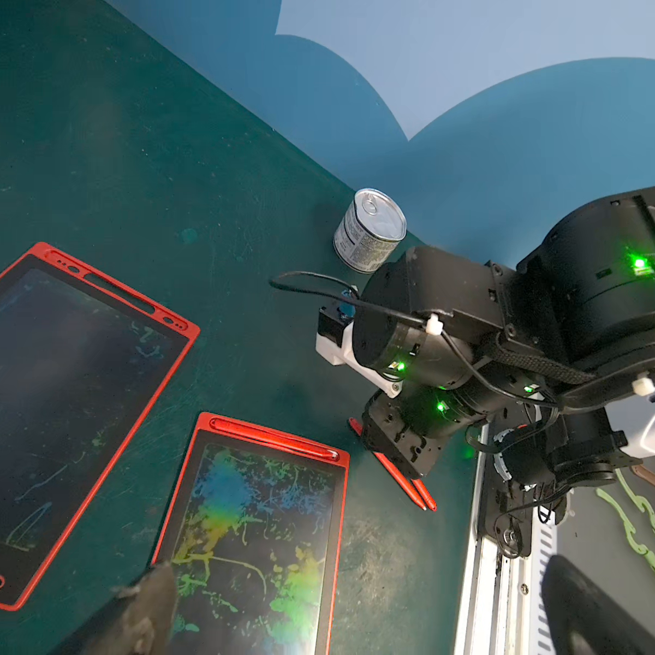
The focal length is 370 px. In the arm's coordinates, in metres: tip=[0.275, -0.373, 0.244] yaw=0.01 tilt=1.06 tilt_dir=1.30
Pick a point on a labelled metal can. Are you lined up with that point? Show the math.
Labelled metal can: pixel (371, 230)
Going straight down, the gripper lands at: (225, 575)
Offset right in the image ≈ 0.096 m
Offset up in the image ≈ 0.318 m
Image right, in the arm's axes = (cos(yaw), sin(yaw)) = (cos(0.01), sin(0.01)) = (1.000, 0.010)
Image up, in the arm's axes = (-sin(yaw), cos(yaw)) = (-0.010, 1.000)
Move = offset right × image right + offset up × image up = 0.096 × (1.000, 0.010) + 0.318 × (-0.010, 1.000) = (0.093, 0.319) m
Target = tip + move = (0.275, -0.373) + (0.093, 0.319) = (0.368, -0.054) m
Length of the move = √(0.093² + 0.319²) = 0.332 m
Lined up (within 0.02 m)? 0.332 ≥ 0.02, so no
